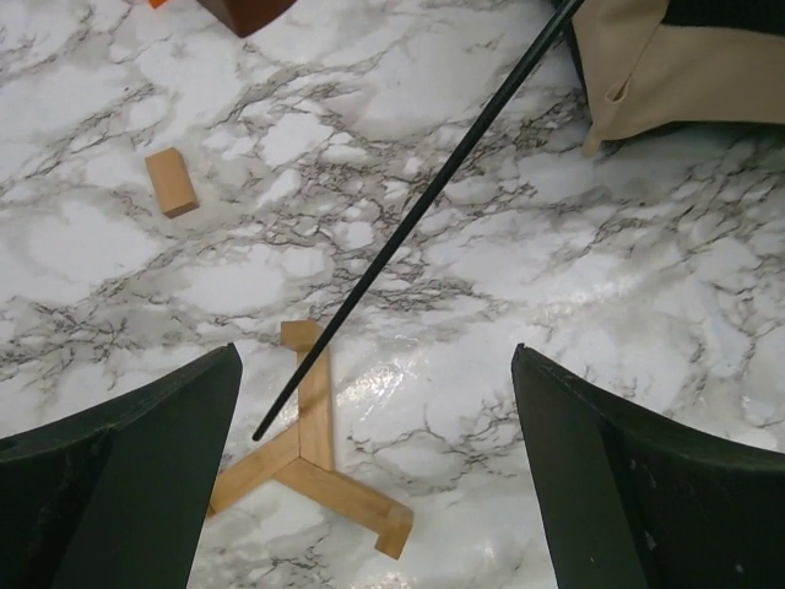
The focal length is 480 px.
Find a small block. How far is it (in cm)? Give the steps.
Location: (172, 182)
Opposite edges: (154, 188), (189, 176)
Size in pixels = √((189 - 154)² + (188 - 176)²) = 37 px
True size ≈ 2.9 cm
Distance from the camera = focal length × true size / size in pixels = 480 × 2.9 / 37 = 37.6 cm
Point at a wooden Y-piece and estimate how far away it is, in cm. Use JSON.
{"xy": [307, 454], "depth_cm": 31.1}
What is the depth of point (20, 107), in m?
0.402
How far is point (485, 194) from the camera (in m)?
0.360
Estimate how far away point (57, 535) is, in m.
0.071
